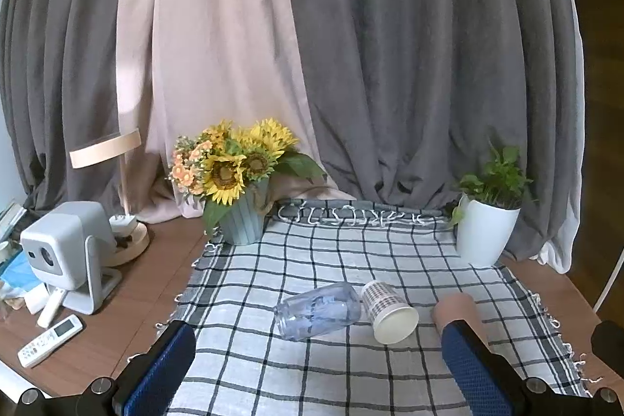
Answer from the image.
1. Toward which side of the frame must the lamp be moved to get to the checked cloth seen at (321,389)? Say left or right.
right
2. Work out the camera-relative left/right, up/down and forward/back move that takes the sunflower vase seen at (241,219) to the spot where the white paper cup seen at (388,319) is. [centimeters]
26.0 cm to the right / 15.2 cm down / 21.6 cm back
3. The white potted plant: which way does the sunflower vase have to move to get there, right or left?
right
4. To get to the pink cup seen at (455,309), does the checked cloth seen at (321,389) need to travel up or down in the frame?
up
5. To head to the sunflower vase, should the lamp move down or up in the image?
down
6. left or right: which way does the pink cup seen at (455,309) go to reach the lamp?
left
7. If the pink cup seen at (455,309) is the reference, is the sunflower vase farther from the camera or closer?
farther
